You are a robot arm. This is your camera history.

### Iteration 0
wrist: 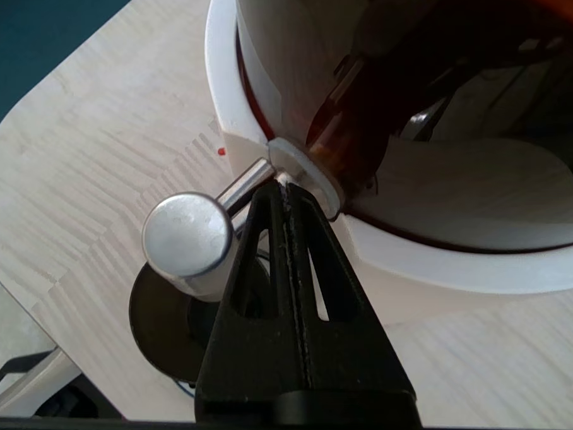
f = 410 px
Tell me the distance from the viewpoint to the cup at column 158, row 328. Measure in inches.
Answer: 8.0 inches.
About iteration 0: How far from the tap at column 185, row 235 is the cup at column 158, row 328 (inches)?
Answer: 4.4 inches.
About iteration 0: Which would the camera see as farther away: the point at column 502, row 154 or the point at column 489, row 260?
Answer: The point at column 489, row 260.

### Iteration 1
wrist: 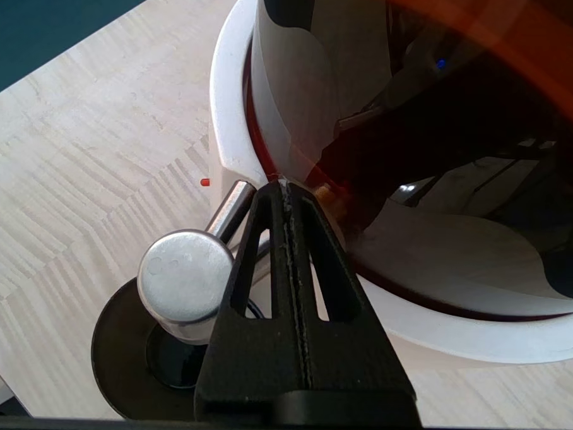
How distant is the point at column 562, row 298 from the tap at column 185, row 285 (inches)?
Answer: 4.1 inches.
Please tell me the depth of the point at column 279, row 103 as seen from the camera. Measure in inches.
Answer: 5.2 inches.
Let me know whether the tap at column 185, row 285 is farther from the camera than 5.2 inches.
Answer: No.
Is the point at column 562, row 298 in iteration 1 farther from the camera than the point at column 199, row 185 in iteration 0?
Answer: No.
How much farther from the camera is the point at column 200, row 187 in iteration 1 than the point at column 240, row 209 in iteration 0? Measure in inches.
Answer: 10.6 inches.
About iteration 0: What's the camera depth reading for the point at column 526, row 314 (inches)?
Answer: 14.3 inches.
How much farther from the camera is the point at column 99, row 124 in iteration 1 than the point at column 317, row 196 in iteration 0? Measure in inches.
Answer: 10.5 inches.
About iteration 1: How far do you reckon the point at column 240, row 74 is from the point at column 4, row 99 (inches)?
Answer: 14.6 inches.
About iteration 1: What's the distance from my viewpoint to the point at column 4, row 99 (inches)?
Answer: 15.6 inches.
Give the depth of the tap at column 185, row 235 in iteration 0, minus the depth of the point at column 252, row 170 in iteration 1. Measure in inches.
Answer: -1.3 inches.
